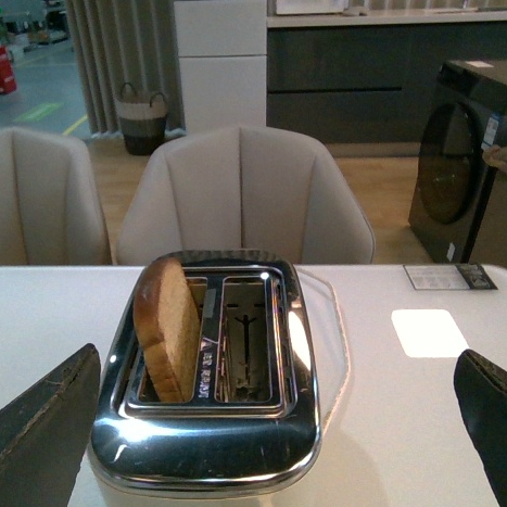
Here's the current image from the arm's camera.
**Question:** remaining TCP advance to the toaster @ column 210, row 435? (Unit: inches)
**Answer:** 3.9 in.

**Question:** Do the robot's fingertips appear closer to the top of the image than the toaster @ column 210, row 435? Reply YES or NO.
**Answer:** YES.

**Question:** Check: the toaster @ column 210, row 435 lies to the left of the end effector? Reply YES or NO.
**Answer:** YES.

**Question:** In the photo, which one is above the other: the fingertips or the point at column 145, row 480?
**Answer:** The fingertips.

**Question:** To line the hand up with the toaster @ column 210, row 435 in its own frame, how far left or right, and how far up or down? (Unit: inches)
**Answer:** 1.1 in to the left, 6.0 in down.

